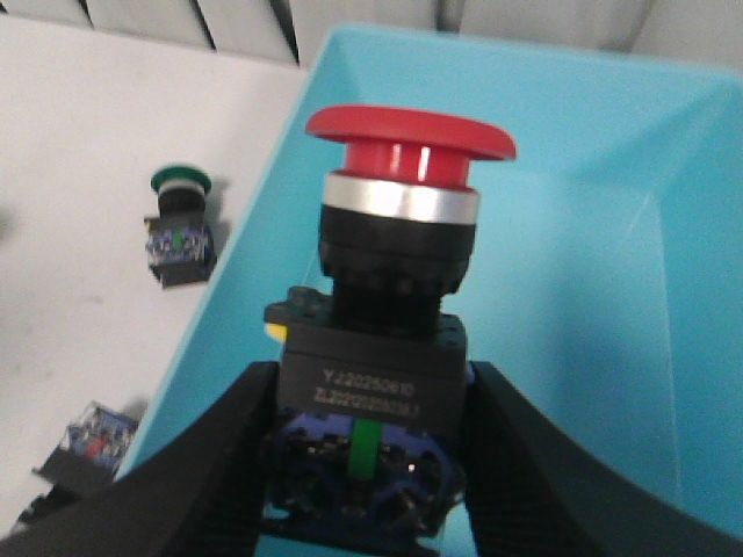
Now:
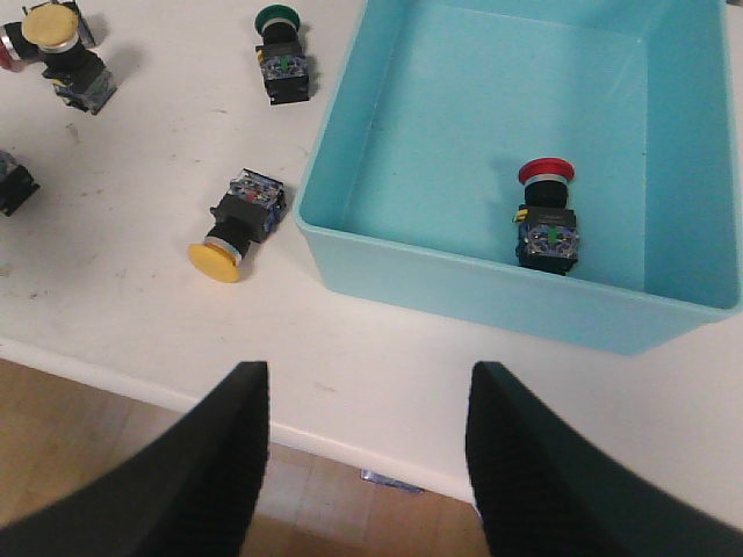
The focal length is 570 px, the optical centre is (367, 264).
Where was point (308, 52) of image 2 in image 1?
[223, 216]
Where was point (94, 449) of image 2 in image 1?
out of view
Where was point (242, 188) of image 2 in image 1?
[84, 435]
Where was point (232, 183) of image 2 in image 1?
[71, 429]
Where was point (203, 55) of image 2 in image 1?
[89, 221]
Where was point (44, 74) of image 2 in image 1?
out of view
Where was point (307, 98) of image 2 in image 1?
[211, 280]
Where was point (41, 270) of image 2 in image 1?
out of view
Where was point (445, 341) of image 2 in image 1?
out of view
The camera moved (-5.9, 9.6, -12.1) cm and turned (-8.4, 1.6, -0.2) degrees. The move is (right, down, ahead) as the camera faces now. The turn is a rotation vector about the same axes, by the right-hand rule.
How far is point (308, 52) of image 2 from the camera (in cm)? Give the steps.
In image 1: (223, 216)
Lens distortion: small
Corrected for the turn = (223, 216) rotated by (8.4, -1.6, 0.2) degrees = (203, 129)
Disparity in x = 203 - 308 = -105 px
Pixels from centre = 203 - 367 = -164 px
Depth = (focal length * move right - pixels from centre * move ahead) / disparity = (570 * (-5.9) - (-164) * (-12.1)) / (-105) = (-3363 - 1984.4) / (-105) = -5347.4 / (-105) = 50.9 cm
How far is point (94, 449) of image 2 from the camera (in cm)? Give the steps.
In image 1: out of view, so can't triangulate
Depth by eye: about 111.5 cm
